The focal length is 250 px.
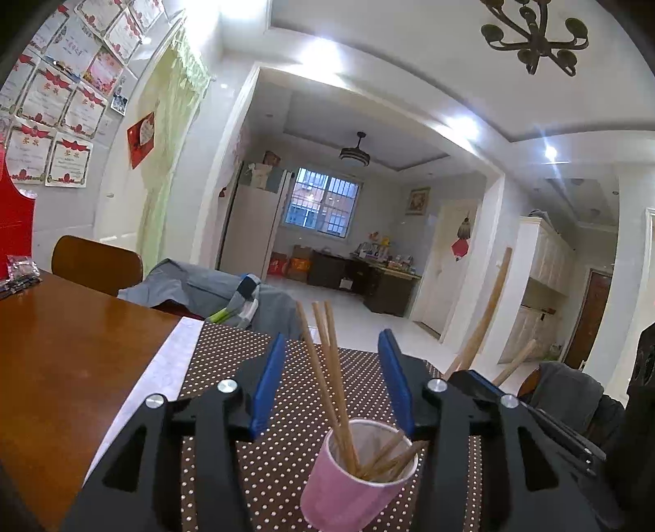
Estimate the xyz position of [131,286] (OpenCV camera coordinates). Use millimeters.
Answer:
(-576, 57, 578)

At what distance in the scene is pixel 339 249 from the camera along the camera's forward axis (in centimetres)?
501.8

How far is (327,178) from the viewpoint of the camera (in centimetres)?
475.7

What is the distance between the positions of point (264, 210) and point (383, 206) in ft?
8.566

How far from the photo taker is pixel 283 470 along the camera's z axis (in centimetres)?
20.9

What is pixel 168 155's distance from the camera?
1.608 metres

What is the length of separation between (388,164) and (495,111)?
279.7 centimetres

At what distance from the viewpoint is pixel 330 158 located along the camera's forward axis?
4.654m

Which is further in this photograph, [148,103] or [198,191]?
[198,191]

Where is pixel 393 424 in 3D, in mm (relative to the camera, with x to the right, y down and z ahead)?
(104, 252, 337)

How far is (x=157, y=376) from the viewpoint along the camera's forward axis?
0.932ft

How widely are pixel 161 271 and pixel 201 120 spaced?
184.6cm

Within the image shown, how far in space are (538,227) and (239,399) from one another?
3.556 meters

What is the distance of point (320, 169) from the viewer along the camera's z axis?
15.380 feet

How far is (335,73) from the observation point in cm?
190.3

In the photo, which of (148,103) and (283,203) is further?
(283,203)

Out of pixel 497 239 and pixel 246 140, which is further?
pixel 246 140

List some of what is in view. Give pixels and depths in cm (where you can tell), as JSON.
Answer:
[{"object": "brown dotted mat", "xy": [287, 441], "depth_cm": 25.9}, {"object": "pink cup", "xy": [358, 476]}]
